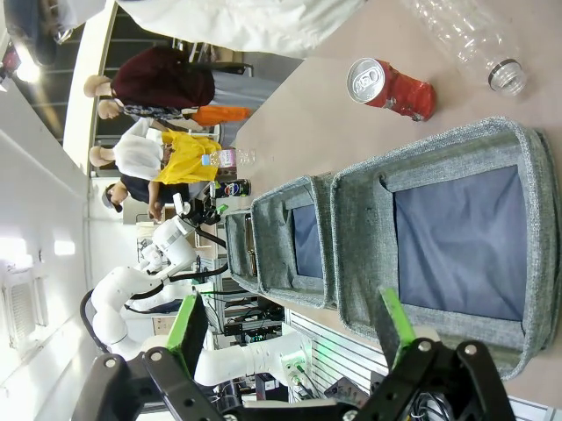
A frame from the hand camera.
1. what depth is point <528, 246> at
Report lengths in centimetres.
approximately 24.2 cm
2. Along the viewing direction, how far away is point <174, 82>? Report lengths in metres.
approximately 1.904 m
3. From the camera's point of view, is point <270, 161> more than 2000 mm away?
no
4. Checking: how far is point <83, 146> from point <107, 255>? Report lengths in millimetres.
approximately 2001 mm
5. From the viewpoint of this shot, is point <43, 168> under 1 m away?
no
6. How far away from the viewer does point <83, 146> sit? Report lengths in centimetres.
approximately 480.7 cm
